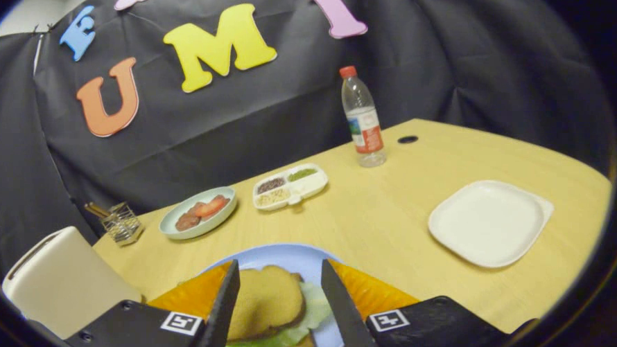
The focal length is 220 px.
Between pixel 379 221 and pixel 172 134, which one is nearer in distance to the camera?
pixel 379 221

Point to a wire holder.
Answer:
(121,221)

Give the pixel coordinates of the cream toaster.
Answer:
(61, 282)

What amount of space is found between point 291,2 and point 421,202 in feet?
2.90

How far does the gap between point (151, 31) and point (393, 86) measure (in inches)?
39.80

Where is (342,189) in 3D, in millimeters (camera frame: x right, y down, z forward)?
(64, 35, 421)

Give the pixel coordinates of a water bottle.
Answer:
(362, 118)

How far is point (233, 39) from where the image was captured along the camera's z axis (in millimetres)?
623

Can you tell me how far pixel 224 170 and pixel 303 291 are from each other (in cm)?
66.0

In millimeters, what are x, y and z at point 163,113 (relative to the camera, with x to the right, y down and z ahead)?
(-507, -243, 641)

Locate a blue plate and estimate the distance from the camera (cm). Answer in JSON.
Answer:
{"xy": [314, 261], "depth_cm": 22.3}

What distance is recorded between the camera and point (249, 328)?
12.5 cm

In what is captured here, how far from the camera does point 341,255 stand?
0.811ft

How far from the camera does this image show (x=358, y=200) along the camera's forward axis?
36.1 cm

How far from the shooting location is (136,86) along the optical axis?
582 mm

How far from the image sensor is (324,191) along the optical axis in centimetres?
43.9

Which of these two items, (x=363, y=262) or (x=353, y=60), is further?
(x=353, y=60)

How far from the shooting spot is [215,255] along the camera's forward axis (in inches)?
12.40

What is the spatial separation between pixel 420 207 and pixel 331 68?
2.166 ft

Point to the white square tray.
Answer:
(489, 221)

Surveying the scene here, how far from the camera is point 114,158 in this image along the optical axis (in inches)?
24.13
